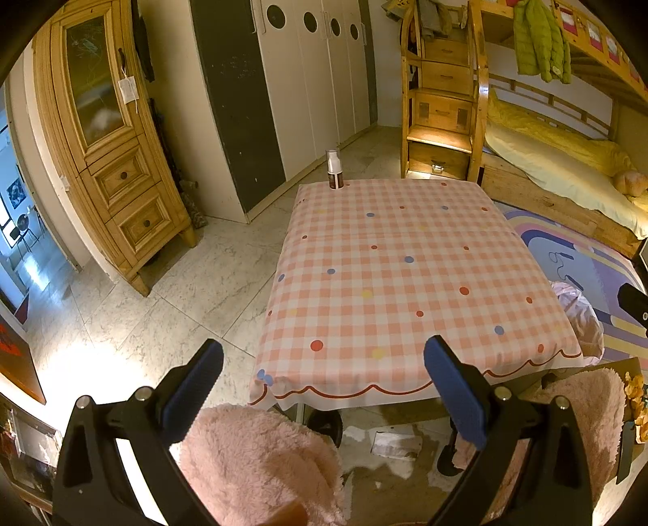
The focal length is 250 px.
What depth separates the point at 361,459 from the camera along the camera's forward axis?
1.661ft

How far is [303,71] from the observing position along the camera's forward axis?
117.7cm

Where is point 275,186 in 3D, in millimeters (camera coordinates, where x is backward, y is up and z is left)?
(-1366, 506, 279)

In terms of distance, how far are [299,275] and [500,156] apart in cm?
137.4

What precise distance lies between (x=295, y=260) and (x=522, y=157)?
1385 mm

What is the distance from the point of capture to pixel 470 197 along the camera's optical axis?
0.489 meters

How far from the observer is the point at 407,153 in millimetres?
1421

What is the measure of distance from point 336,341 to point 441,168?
156.1cm

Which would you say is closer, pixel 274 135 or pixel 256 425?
pixel 256 425

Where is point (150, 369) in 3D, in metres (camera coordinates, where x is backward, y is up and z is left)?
(-0.729, -0.363, 0.654)

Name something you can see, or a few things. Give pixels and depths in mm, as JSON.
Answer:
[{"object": "bottle", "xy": [334, 170], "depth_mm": 518}]

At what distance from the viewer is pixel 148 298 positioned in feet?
3.235

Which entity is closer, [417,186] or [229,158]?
[417,186]

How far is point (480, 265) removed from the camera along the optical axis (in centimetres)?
34.4

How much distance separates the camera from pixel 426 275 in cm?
34.4

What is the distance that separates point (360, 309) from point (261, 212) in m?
1.167

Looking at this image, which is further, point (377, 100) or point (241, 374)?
point (377, 100)

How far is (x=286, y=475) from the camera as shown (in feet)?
0.535
